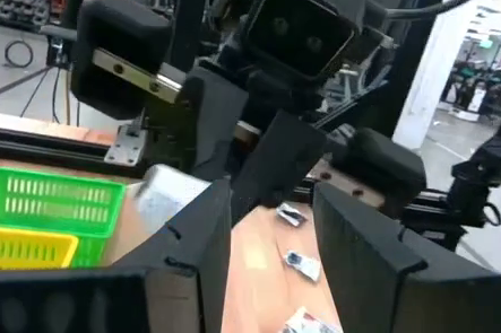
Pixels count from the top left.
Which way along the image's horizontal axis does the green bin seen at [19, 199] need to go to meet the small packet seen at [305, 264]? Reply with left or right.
right
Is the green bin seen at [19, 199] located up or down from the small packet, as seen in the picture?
up
